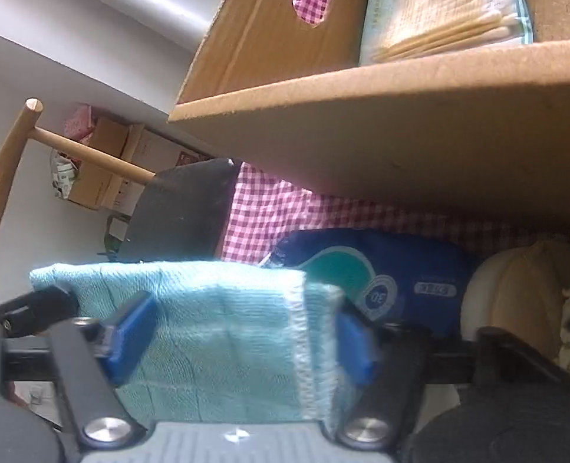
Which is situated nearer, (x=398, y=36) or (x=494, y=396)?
(x=494, y=396)

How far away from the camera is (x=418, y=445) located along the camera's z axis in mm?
57

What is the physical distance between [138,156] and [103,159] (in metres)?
0.61

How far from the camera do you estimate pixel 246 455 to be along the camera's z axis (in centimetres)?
5.4

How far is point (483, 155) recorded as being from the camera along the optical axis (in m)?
0.12

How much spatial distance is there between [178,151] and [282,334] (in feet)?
4.51

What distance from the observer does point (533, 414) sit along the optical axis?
6.2 centimetres

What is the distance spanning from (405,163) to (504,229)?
0.07 metres

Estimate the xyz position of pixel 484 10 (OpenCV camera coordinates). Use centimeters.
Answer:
(11.5, -11.9, 20.5)

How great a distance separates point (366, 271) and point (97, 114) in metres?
1.35

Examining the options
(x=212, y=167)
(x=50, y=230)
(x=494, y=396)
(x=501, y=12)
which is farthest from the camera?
(x=50, y=230)

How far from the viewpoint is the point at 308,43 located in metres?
0.28

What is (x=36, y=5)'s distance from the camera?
36.06 inches

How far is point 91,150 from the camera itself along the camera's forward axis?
0.75m

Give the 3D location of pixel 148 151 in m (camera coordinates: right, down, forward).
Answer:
(-0.440, -0.257, 1.369)

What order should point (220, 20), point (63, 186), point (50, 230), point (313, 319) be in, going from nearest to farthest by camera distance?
1. point (313, 319)
2. point (220, 20)
3. point (63, 186)
4. point (50, 230)

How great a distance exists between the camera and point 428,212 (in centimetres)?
22.1

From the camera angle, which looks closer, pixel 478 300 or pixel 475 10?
pixel 478 300

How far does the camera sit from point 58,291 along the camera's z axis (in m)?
0.18

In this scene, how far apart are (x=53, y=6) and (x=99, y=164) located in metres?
0.56

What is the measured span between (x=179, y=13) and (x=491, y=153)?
3.665ft

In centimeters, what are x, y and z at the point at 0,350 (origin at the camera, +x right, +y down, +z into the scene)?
(-5.6, 2.5, 7.2)

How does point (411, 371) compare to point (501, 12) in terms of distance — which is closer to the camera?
point (411, 371)
